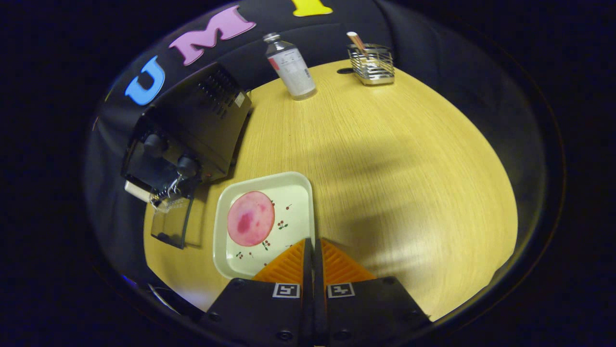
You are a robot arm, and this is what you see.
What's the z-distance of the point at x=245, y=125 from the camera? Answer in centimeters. about 33 centimeters
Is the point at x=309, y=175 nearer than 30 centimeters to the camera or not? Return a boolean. true
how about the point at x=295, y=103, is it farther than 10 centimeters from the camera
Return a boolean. true
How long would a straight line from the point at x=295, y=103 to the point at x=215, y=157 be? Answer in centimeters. about 21 centimeters
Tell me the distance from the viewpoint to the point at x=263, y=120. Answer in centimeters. about 31 centimeters
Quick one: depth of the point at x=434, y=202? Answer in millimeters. about 128 millimeters
